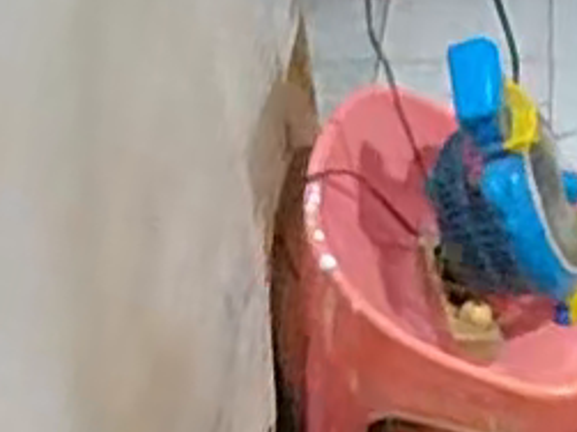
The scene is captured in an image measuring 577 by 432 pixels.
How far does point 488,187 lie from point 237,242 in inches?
11.37

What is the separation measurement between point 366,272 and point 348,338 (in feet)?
0.238

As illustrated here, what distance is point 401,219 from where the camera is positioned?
4.939ft

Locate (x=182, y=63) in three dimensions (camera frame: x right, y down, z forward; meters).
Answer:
(-0.085, -0.125, 1.123)

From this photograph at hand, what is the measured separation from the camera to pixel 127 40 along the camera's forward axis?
103.5cm

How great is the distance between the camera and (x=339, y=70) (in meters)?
2.359

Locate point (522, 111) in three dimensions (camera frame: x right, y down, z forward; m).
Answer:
(0.233, -0.105, 1.331)

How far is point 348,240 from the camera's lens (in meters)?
1.405

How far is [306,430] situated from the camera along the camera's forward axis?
1.485 meters

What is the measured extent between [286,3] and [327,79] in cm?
97.2

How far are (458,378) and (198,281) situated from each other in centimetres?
35.8

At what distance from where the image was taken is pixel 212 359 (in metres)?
1.210

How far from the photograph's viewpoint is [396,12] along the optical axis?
2.313 metres

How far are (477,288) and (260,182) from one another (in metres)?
0.295

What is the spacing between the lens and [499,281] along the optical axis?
145.0cm

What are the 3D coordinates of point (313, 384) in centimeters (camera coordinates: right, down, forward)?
(2.7, 17.8, 143.0)

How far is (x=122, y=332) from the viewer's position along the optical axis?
3.525 feet
